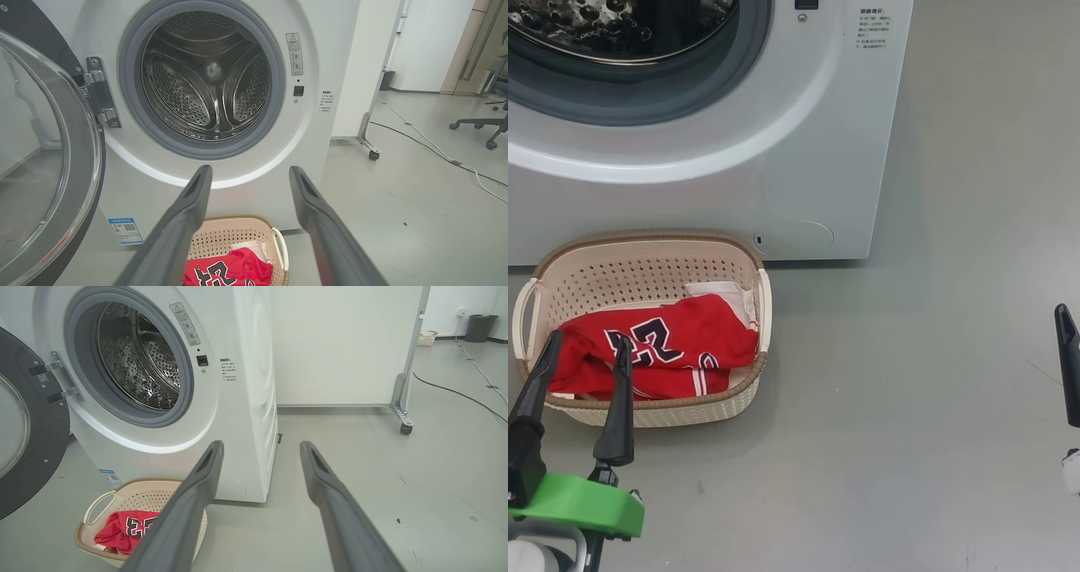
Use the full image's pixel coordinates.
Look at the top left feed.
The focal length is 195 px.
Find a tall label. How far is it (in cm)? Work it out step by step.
Location: (293, 53)
Edge pixels: (291, 33), (298, 75)
Apparent span = √((298 − 291)² + (75 − 33)²) = 43 px
Physical span ≈ 7.7 cm
Distance from the camera = focal length × physical span ÷ apparent span = 195 × 7.7 ÷ 43 = 34.9 cm
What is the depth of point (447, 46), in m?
2.208
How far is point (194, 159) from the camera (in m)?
0.465
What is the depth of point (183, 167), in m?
0.470
